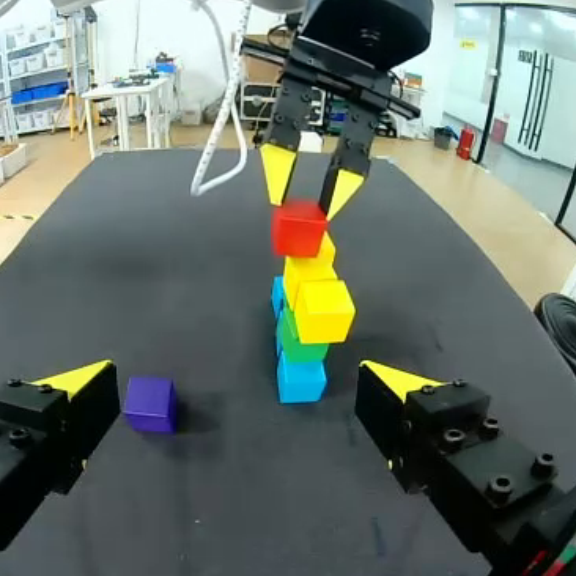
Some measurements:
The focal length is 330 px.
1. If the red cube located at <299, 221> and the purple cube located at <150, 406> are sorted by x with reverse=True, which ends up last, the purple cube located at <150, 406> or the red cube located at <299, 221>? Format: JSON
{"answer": "the purple cube"}
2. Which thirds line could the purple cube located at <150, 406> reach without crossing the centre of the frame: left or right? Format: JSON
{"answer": "left"}
